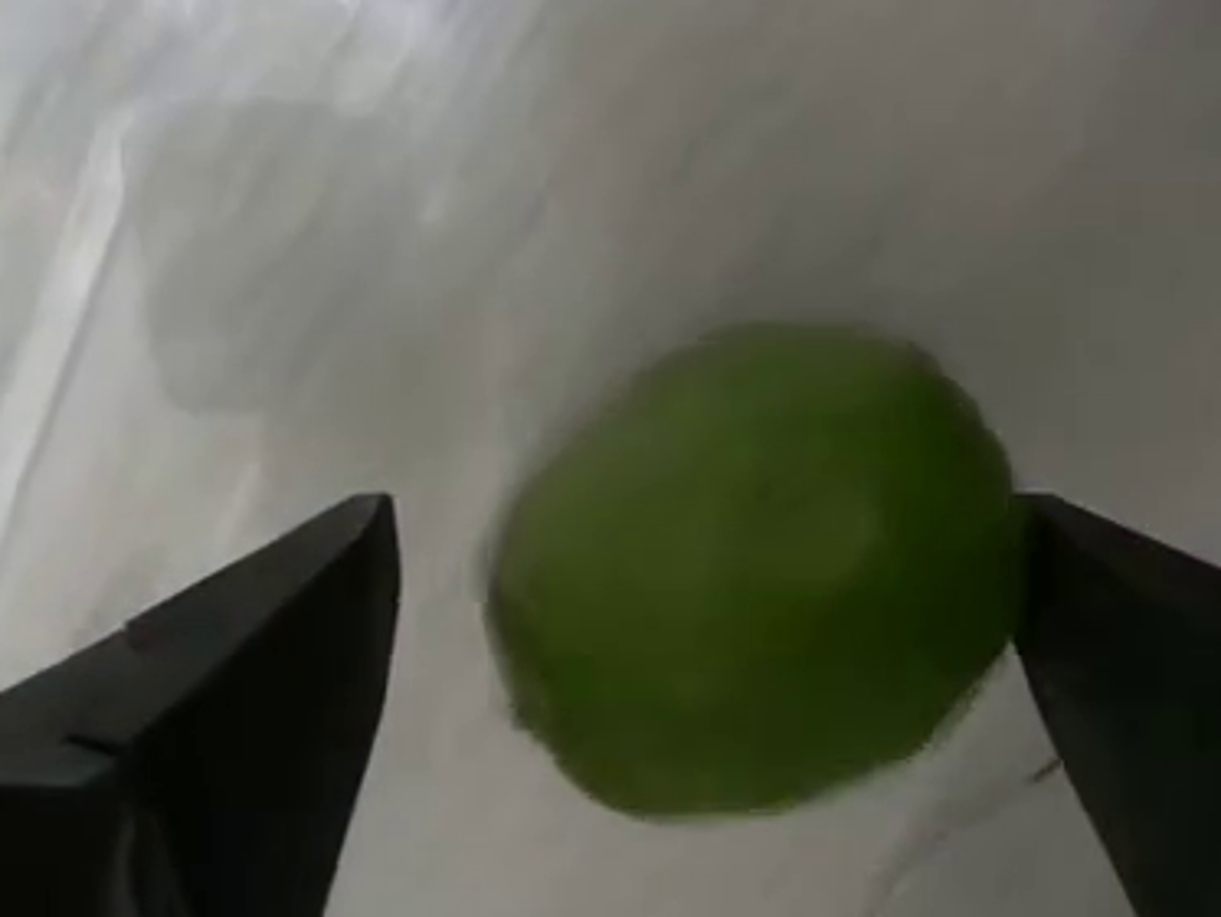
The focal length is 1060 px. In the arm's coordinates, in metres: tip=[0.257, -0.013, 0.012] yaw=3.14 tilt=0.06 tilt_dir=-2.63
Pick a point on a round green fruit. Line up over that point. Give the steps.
Round green fruit: at (757, 568)
Spot straight below the gripper: (701, 549)
Offset right in the picture ≈ 0.005 m
Offset up in the picture ≈ 0.000 m
Picture right, in the arm's axes = (cos(yaw), sin(yaw)) = (cos(3.14), sin(3.14)) = (-1.000, 0.002)
Picture up, in the arm's axes = (-sin(yaw), cos(yaw)) = (-0.002, -1.000)
Move = offset right × picture right + offset up × picture up = 0.005 × (-1.000, 0.002) + 0.000 × (-0.002, -1.000) = (-0.005, 0.000) m
New position = tip + move = (0.257, -0.013) + (-0.005, 0.000) = (0.252, -0.013) m
Length of the move = √((-0.005)² + 0.000²) = 0.005 m
Lined up already (within 0.02 m)? 0.005 < 0.02, so yes
